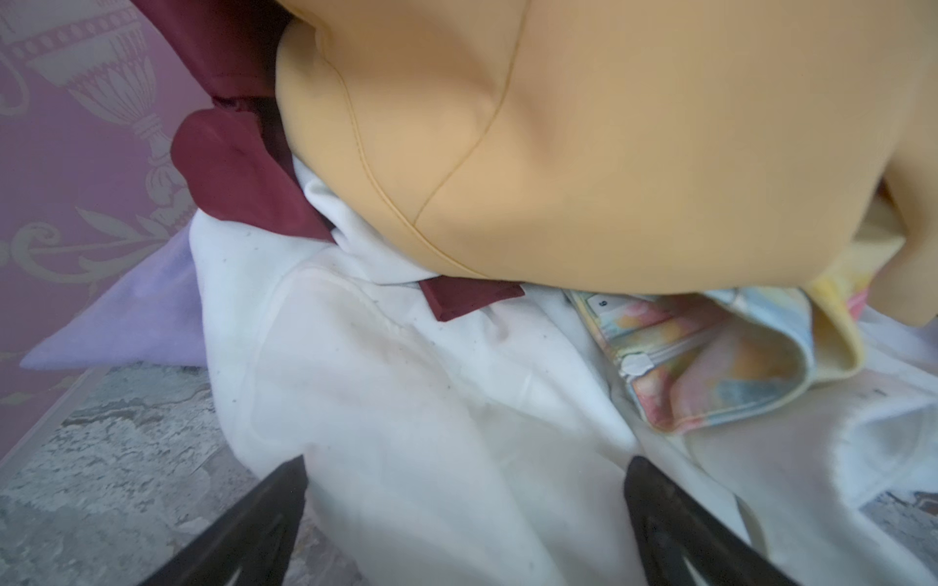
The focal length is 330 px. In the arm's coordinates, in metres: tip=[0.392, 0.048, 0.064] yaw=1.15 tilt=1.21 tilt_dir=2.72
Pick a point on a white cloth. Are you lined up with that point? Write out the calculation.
White cloth: pixel (464, 438)
Spot straight below the gripper: (462, 478)
Error right in the picture ≈ 0.000 m
Error up in the picture ≈ 0.007 m
Picture right, in the arm's axes = (cos(yaw), sin(yaw)) = (cos(1.15), sin(1.15)) = (0.408, 0.913)
Picture up, in the arm's axes = (-sin(yaw), cos(yaw)) = (-0.913, 0.408)
Move = error right × picture right + error up × picture up = 0.000 × (0.408, 0.913) + 0.007 × (-0.913, 0.408) = (-0.006, 0.003) m
Goal = tip + move = (0.392, 0.048) + (-0.006, 0.003) = (0.386, 0.051) m
Length of the move = √((-0.006)² + 0.003²) = 0.007 m
Lined up (within 0.02 m)? 0.007 < 0.02, so yes
